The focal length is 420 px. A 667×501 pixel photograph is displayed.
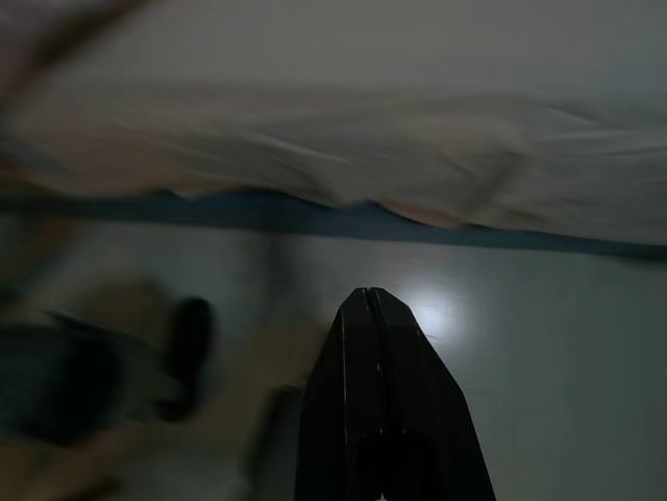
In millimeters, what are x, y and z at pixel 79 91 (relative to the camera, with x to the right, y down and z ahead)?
(-149, -90, 250)

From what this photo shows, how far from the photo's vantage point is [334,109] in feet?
0.799

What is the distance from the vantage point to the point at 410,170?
29.1cm

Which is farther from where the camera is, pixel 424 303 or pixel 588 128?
pixel 424 303

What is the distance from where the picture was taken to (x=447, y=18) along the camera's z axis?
227 millimetres

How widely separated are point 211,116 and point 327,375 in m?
0.216

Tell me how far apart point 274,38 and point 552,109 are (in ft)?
0.520

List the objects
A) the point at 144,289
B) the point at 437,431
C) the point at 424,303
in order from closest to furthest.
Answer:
the point at 437,431
the point at 424,303
the point at 144,289

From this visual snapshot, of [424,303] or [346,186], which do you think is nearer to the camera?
[346,186]

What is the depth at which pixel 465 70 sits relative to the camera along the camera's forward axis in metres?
0.228

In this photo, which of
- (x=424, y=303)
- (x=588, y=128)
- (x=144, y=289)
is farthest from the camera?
(x=144, y=289)

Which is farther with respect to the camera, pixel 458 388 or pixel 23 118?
pixel 23 118

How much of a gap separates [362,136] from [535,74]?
0.099 metres

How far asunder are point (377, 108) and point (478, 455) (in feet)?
0.683

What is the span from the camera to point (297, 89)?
0.778 feet

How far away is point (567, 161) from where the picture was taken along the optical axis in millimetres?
259

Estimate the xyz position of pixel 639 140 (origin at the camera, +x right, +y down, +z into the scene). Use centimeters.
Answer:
(17.7, -6.0, 24.3)

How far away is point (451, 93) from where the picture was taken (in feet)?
0.761

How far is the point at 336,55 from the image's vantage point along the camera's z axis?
23.2cm

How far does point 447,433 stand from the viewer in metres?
0.066

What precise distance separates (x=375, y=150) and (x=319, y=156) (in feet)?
0.123

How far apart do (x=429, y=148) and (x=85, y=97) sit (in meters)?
0.210

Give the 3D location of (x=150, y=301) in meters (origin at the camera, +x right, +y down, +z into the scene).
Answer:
(-0.334, 0.104, 0.778)
